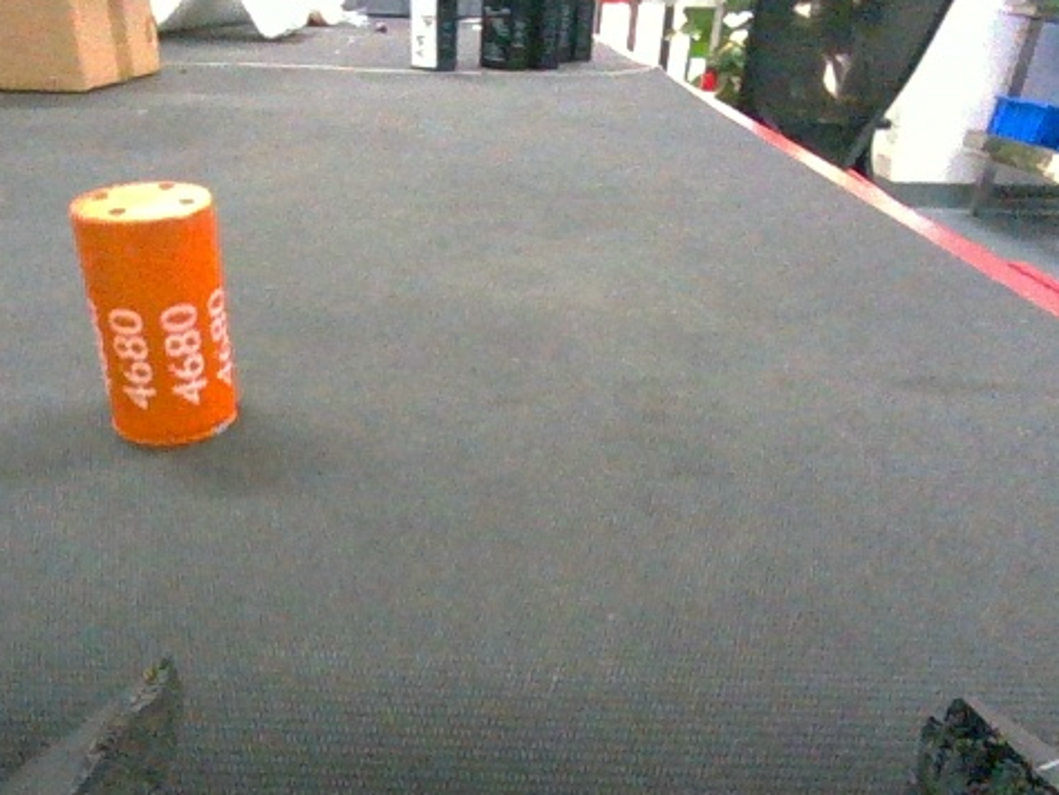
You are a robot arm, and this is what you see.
Q1. Using depth, how far is the red strip located at (986, 254) from the orange cap located at (160, 312)? A rough figure will do.
A1. About 512 millimetres apart.

Q2. Tell me how long the orange cap located at (160, 312) is, end to end. A rough figure will do.
A2. Looks like 92 millimetres.

Q3. For this photo, is the red strip located at (986, 254) or the orange cap located at (160, 312) closer to the camera?
A3. The orange cap is closer.

Q4. how wide would u say the orange cap located at (160, 312) is
A rough figure will do.
A4. About 45 millimetres.

